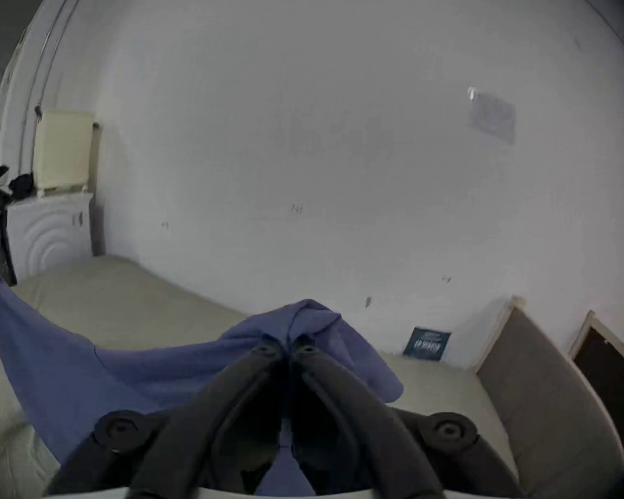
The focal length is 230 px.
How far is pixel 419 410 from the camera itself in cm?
56.8

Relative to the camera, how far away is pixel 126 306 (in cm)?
70.4

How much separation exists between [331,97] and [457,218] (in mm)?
604

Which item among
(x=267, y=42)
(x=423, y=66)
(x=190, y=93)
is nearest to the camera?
(x=423, y=66)

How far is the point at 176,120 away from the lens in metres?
0.82

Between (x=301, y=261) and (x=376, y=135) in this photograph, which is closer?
(x=376, y=135)

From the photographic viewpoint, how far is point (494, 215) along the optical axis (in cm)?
67.9

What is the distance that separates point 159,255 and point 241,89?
88.3 cm

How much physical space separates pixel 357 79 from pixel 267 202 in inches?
22.13

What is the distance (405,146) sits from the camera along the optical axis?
2.264ft

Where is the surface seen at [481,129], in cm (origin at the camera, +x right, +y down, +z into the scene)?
(61.1, -40.5, 61.0)

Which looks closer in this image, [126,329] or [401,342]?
[126,329]

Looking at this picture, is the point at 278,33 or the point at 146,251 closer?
the point at 278,33

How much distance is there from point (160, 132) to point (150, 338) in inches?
35.94

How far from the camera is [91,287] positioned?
0.70 meters

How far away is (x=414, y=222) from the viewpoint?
75.2 centimetres

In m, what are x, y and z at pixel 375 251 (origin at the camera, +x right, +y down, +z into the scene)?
(0.226, 0.007, 0.805)

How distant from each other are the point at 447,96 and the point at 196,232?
44.79 inches

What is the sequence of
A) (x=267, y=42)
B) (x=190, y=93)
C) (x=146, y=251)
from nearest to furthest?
1. (x=267, y=42)
2. (x=190, y=93)
3. (x=146, y=251)

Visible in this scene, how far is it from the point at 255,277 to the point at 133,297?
1.799 ft

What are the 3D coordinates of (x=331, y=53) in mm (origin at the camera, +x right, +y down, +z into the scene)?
(90, -702, 639)

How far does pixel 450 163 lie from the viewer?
671 millimetres

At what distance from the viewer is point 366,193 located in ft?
2.49
